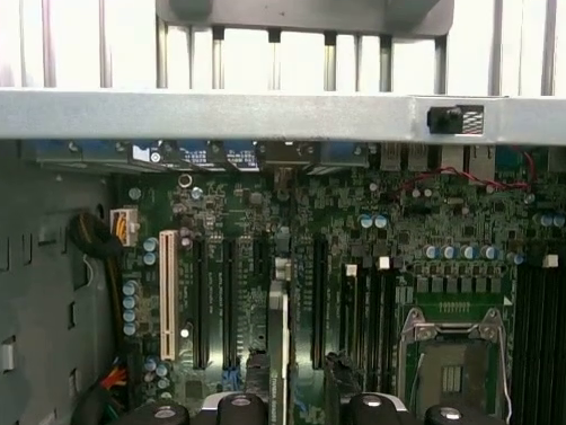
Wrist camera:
The distance between the camera and the surface at x=379, y=319 comes out to 305 mm.
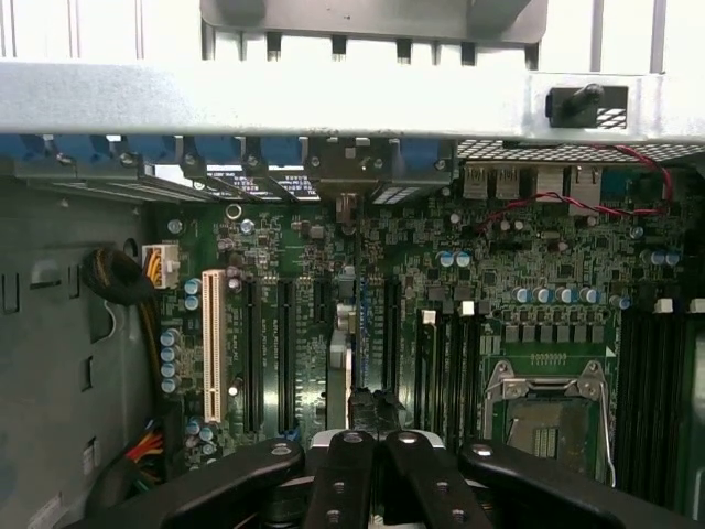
The distance between the camera and the surface at x=695, y=370 comes out to 261 mm.
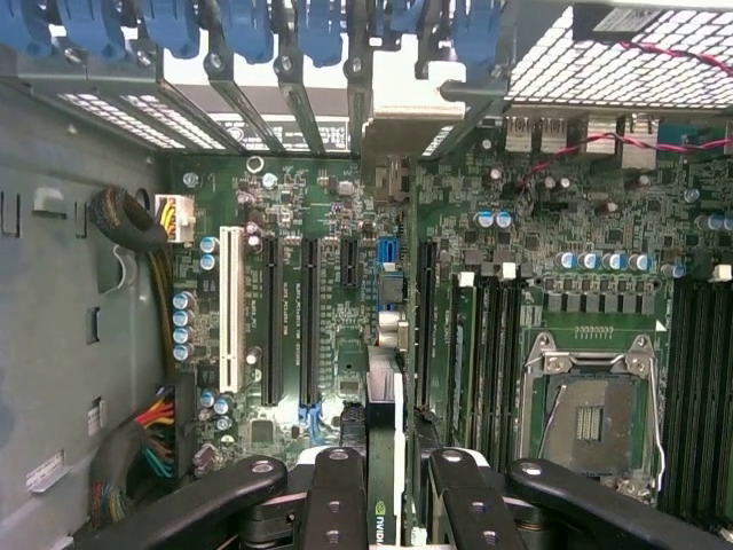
The distance between the camera and the surface at x=533, y=54 comes out to 153 mm.
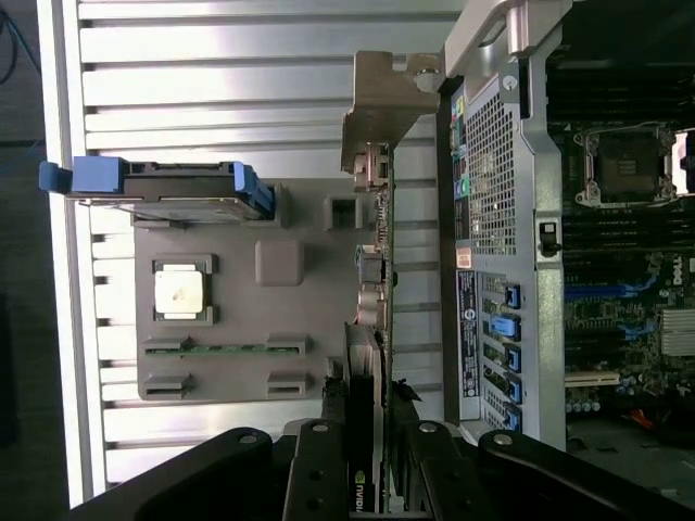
The distance between the camera and the surface at x=188, y=478 comes out to 83 mm.
